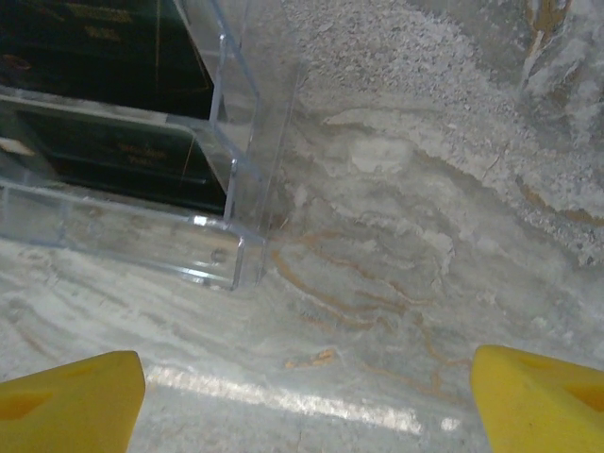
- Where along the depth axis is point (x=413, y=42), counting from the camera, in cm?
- About 15.0cm
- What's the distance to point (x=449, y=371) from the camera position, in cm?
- About 15.2cm
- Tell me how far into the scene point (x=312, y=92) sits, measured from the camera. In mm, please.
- About 156mm
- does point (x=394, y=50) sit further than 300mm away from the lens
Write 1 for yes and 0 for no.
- 0
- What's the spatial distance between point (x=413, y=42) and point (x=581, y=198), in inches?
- About 3.6in
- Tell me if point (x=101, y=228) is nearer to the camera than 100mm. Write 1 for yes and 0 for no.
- 0
